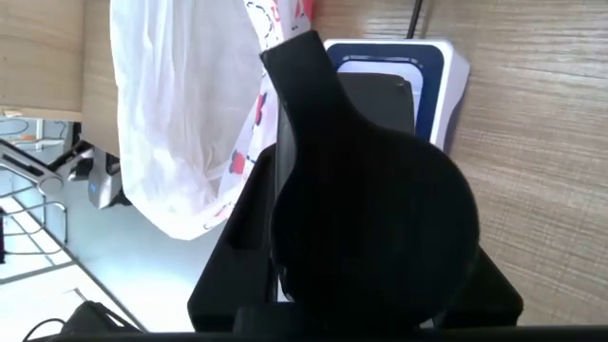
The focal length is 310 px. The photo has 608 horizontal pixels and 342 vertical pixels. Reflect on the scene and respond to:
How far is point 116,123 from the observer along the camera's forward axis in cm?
56.3

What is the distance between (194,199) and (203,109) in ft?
0.374

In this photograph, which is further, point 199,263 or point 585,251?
point 199,263

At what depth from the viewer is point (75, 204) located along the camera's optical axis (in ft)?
8.251

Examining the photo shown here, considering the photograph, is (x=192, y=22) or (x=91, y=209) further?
(x=91, y=209)

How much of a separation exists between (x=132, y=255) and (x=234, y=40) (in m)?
2.070

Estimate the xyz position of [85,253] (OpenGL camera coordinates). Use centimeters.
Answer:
(-173.0, -67.7, -245.8)

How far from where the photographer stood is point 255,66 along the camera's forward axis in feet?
1.185

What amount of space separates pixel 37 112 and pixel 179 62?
1.428 ft

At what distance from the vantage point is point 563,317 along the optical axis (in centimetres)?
20.9

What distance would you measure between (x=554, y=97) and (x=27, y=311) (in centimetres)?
322.1

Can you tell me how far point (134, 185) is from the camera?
0.349m

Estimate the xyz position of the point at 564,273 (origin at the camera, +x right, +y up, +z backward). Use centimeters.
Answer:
(17.6, -7.1, -20.8)

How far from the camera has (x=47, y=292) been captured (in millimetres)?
2413

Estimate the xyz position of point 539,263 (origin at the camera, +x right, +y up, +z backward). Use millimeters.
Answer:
(165, -67, -216)

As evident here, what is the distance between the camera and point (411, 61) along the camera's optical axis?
0.198m

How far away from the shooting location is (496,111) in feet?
0.753

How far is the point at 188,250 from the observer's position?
65.76 inches

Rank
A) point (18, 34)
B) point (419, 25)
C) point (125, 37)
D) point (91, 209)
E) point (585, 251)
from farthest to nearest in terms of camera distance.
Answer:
point (91, 209) → point (18, 34) → point (125, 37) → point (419, 25) → point (585, 251)

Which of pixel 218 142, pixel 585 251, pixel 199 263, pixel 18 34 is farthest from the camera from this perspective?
pixel 199 263

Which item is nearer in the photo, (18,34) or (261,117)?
(261,117)

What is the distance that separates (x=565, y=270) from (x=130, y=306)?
7.966 feet

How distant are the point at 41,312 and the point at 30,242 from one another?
0.702 m
